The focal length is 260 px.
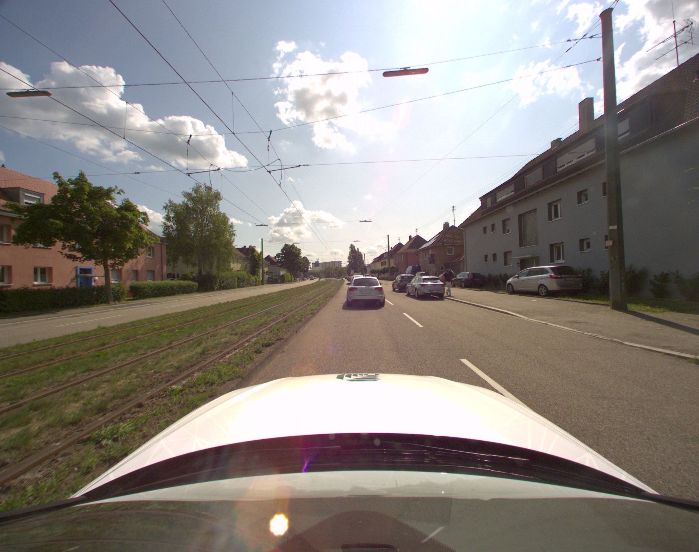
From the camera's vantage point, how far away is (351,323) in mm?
8256

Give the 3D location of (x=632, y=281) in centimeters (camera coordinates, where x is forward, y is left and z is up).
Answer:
(1206, -1283, -33)

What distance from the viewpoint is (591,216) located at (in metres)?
14.5

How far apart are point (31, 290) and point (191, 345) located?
20.0 metres

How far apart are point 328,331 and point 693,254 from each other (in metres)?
14.5

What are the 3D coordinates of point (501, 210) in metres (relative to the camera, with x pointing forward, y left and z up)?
(22.95, -12.87, 5.58)

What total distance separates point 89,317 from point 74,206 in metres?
9.36

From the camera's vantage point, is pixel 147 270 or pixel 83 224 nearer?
pixel 83 224

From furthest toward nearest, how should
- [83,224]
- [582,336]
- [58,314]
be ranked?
[83,224]
[58,314]
[582,336]

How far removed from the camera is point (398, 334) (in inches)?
266

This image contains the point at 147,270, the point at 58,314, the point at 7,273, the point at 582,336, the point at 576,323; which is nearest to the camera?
the point at 582,336

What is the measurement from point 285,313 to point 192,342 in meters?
4.90

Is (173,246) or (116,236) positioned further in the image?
(173,246)

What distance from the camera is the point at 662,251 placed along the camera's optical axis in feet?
37.0

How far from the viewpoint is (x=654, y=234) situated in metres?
11.6

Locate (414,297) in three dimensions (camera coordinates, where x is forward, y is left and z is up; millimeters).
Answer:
(17681, -4089, -1536)

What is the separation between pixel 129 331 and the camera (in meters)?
7.55

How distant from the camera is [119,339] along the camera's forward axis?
658 centimetres

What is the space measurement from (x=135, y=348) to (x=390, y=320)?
666 cm

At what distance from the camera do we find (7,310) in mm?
15026

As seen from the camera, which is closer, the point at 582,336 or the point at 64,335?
the point at 582,336

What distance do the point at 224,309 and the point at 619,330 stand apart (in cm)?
1419

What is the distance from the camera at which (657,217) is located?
11.4m
